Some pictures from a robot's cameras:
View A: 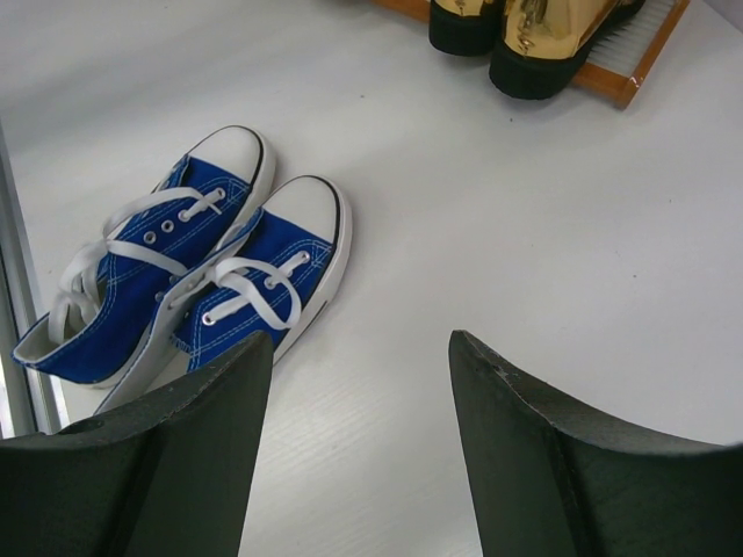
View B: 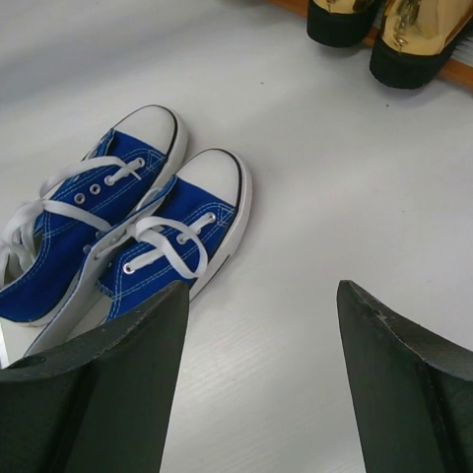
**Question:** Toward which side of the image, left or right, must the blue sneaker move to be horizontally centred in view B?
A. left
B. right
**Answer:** B.

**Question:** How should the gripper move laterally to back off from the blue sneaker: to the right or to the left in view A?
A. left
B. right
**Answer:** B.

